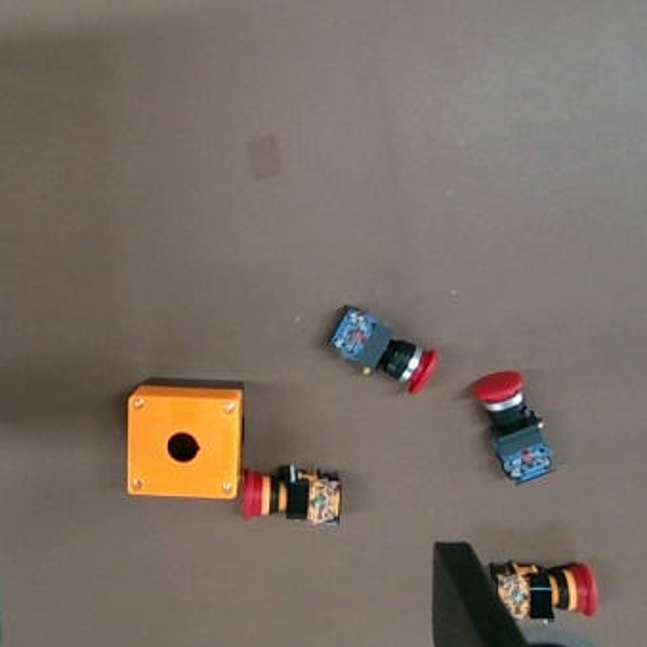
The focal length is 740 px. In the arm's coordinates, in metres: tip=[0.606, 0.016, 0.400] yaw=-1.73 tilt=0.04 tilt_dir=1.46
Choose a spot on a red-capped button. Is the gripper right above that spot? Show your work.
Red-capped button: at (499, 388)
Going straight down, the gripper lands at: (275, 316)
Offset right in the picture ≈ 0.163 m
Offset up in the picture ≈ -0.053 m
Picture right, in the arm's axes = (cos(yaw), sin(yaw)) = (cos(-1.73), sin(-1.73)) = (-0.159, -0.987)
Picture up, in the arm's axes = (-sin(yaw), cos(yaw)) = (0.987, -0.159)
Move = offset right × picture right + offset up × picture up = 0.163 × (-0.159, -0.987) + (-0.053) × (0.987, -0.159) = (-0.078, -0.152) m
New position = tip + move = (0.606, 0.016) + (-0.078, -0.152) = (0.528, -0.136) m
Length of the move = √((-0.078)² + (-0.152)²) = 0.171 m
Lined up (within 0.02 m)? 0.171 ≥ 0.02, so no
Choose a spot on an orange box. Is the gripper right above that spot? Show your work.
Orange box: at (186, 428)
Going straight down, the gripper lands at: (275, 316)
Offset right in the picture ≈ -0.062 m
Offset up in the picture ≈ -0.070 m
Picture right, in the arm's axes = (cos(yaw), sin(yaw)) = (cos(-1.73), sin(-1.73)) = (-0.159, -0.987)
Picture up, in the arm's axes = (-sin(yaw), cos(yaw)) = (0.987, -0.159)
Move = offset right × picture right + offset up × picture up = -0.062 × (-0.159, -0.987) + (-0.070) × (0.987, -0.159) = (-0.059, 0.072) m
New position = tip + move = (0.606, 0.016) + (-0.059, 0.072) = (0.547, 0.088) m
Length of the move = √((-0.059)² + 0.072²) = 0.093 m
Lined up (within 0.02 m)? 0.093 ≥ 0.02, so no
